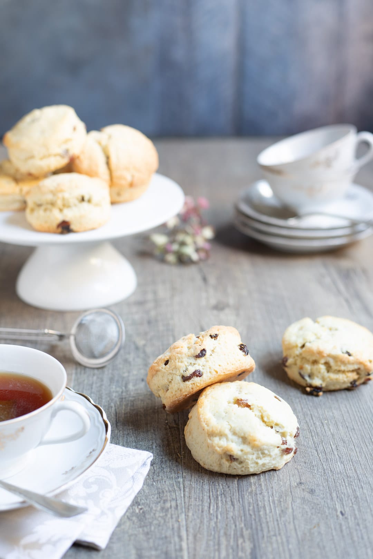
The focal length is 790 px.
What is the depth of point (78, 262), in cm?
66.8
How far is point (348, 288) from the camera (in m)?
0.71
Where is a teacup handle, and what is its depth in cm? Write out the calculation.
Pixel: (75, 411)
Endpoints: (53, 444), (82, 405)
Apparent size = √((82 - 53)² + (444 - 405)²) = 49 px
Physical size ≈ 2.8 cm
Depth = focal length × physical size / apparent size = 790 × 2.8 / 49 = 45.1 cm
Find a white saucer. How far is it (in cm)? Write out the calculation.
Pixel: (297, 231)
Endpoints: (235, 218), (365, 229)
Apparent size = √((365 - 235)² + (229 - 218)²) = 130 px
Physical size ≈ 12.5 cm
Depth = focal length × physical size / apparent size = 790 × 12.5 / 130 = 76.0 cm
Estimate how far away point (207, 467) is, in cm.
49.2
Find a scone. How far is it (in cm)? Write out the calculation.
Pixel: (241, 429)
Endpoints: (186, 425), (298, 435)
Apparent size = √((298 - 186)² + (435 - 425)²) = 112 px
Physical size ≈ 6.9 cm
Depth = focal length × physical size / apparent size = 790 × 6.9 / 112 = 48.7 cm
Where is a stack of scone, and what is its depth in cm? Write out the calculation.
Pixel: (224, 404)
Endpoints: (175, 342), (278, 469)
Apparent size = √((278 - 175)² + (469 - 342)²) = 164 px
Physical size ≈ 10.3 cm
Depth = focal length × physical size / apparent size = 790 × 10.3 / 164 = 49.6 cm
